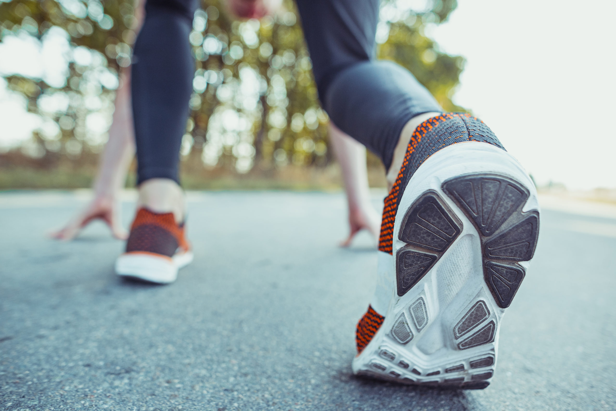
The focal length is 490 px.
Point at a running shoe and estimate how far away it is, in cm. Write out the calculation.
Location: (448, 257)
Edges: (419, 383), (480, 120)
Apparent span = √((480 - 419)² + (383 - 120)²) = 270 px
Real span ≈ 22.0 cm
Distance from the camera = focal length · real span / apparent span = 490 · 22.0 / 270 = 39.9 cm
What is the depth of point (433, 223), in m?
0.385
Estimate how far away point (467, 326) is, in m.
0.399
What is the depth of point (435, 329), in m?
0.410
